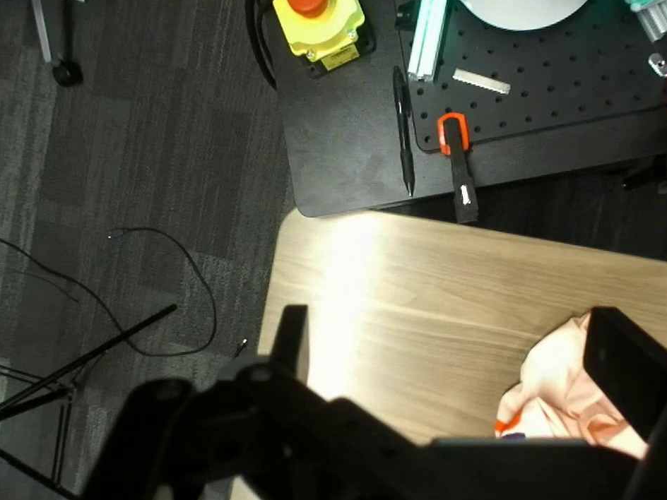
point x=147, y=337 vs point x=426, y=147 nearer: point x=426, y=147
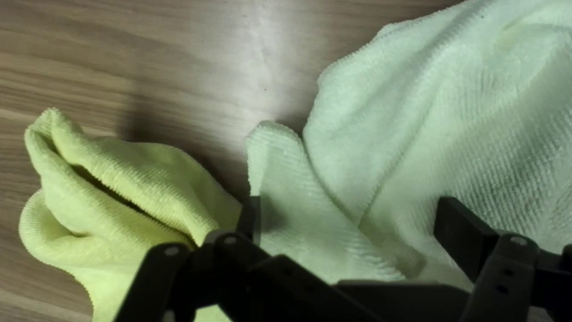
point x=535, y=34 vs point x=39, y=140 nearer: point x=535, y=34
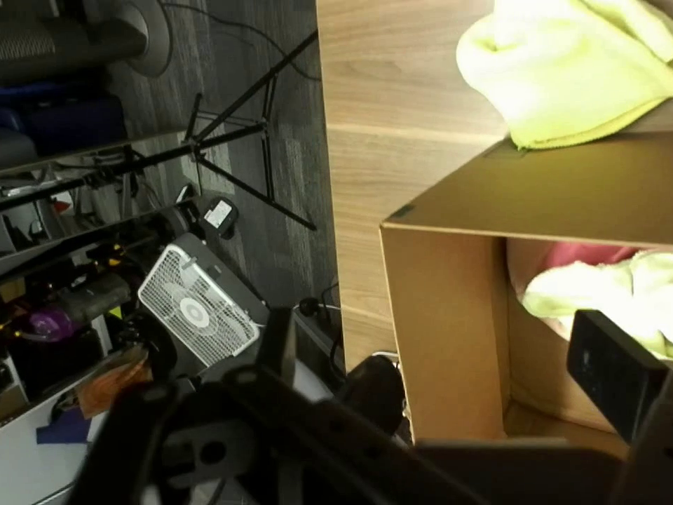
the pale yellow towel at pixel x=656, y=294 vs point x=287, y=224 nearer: pale yellow towel at pixel x=656, y=294
